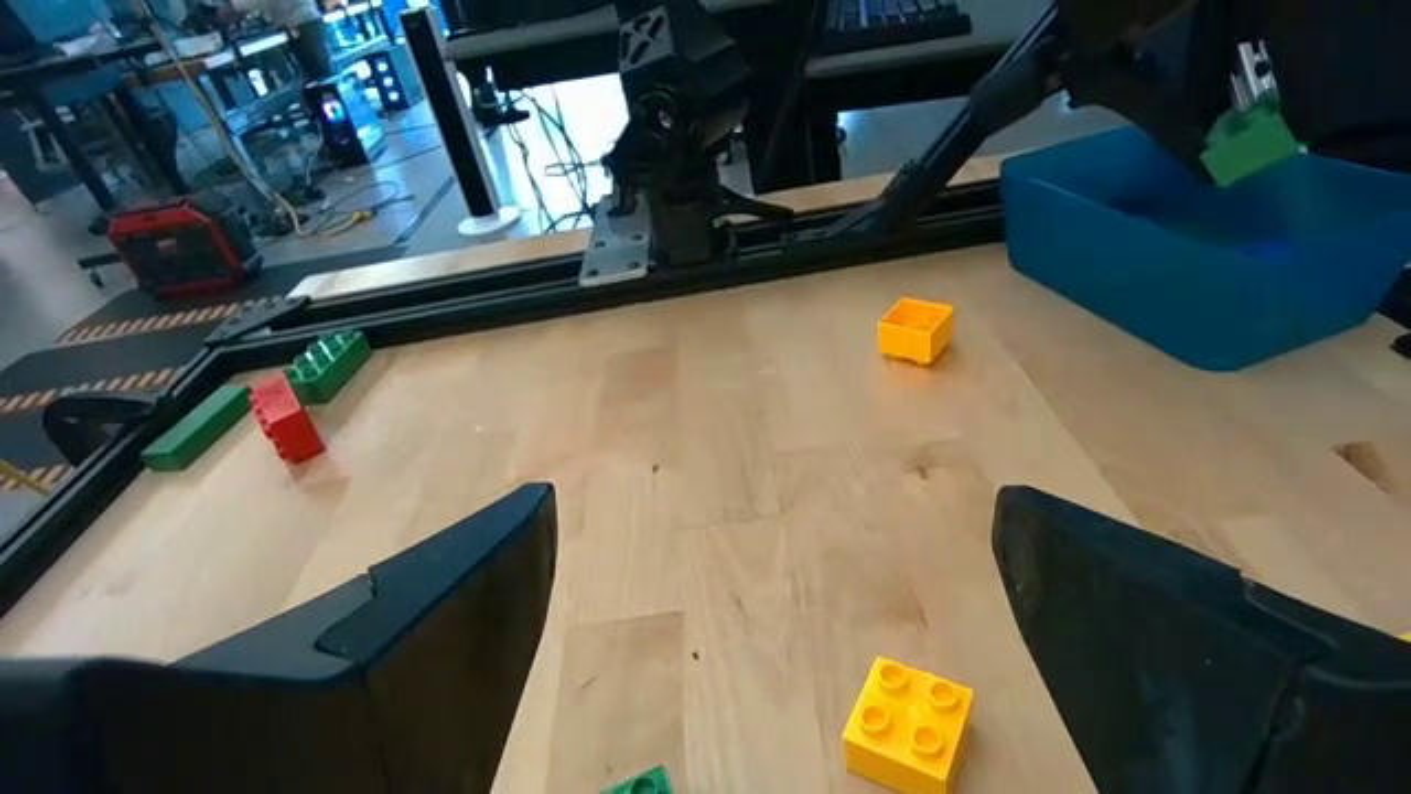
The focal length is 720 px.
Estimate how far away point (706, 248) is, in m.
0.510
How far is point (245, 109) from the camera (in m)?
3.759
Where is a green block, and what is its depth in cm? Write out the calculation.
Location: (212, 417)
Opposite edges: (152, 468), (247, 389)
Size in the image = √((247 − 152)² + (468 − 389)²) = 124 px
True size ≈ 7.6 cm
Distance = focal length × true size ÷ size in the image = 720 × 7.6 ÷ 124 = 44.1 cm
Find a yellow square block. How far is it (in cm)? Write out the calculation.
Location: (905, 731)
Opposite edges: (853, 711), (959, 748)
Size in the image = √((959 − 853)² + (748 − 711)²) = 112 px
True size ≈ 3.2 cm
Distance = focal length × true size ÷ size in the image = 720 × 3.2 ÷ 112 = 20.6 cm
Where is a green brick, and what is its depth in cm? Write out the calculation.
Location: (1251, 142)
Opposite edges: (1232, 112), (1258, 168)
Size in the image = √((1258 − 1232)² + (168 − 112)²) = 62 px
True size ≈ 2.9 cm
Distance = focal length × true size ÷ size in the image = 720 × 2.9 ÷ 62 = 33.7 cm
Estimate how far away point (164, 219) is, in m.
3.096
